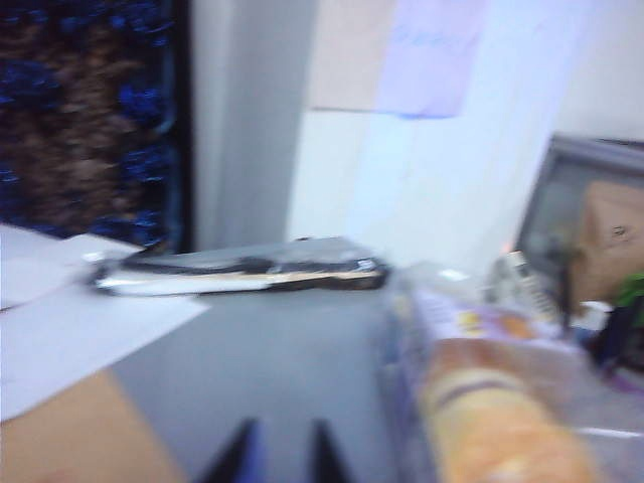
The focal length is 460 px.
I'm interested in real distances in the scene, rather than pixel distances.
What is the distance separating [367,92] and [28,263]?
16.08 inches

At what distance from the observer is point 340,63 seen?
0.522 meters

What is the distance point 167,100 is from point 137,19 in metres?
0.081

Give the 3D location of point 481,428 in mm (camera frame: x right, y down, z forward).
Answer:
(55, 67, 167)

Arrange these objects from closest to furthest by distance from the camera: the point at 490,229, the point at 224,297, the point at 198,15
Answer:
the point at 224,297
the point at 198,15
the point at 490,229

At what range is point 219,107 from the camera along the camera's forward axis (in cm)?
65.1

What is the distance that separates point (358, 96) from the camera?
0.555 meters

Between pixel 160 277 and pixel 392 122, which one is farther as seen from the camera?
pixel 392 122

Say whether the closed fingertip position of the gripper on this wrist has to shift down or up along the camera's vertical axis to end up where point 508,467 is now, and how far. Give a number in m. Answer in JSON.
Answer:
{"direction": "down", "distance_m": 0.040}

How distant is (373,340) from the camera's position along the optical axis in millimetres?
287

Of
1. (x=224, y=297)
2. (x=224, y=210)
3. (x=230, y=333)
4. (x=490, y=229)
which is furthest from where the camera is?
(x=490, y=229)

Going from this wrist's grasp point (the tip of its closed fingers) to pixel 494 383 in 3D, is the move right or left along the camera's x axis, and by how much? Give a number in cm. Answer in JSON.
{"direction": "right", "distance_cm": 7.0}

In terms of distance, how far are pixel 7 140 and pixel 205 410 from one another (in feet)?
1.180

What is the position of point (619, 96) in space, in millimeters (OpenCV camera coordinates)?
(851, -432, 1352)

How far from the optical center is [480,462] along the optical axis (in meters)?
0.159

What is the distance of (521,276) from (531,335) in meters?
0.798

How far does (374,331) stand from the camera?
29.8 centimetres

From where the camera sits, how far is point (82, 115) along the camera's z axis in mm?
457

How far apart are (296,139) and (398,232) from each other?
252mm

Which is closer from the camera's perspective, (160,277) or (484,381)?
(484,381)

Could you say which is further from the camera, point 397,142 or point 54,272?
point 397,142

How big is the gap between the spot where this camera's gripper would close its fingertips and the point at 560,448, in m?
0.116

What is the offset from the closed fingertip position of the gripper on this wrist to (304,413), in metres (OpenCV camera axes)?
(-0.003, 0.043, 0.122)

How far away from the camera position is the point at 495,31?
67.6 cm

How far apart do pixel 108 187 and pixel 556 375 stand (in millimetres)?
440

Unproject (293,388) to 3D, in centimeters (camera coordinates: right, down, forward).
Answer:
(-1.9, 7.4, 23.1)

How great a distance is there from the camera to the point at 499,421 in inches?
6.61
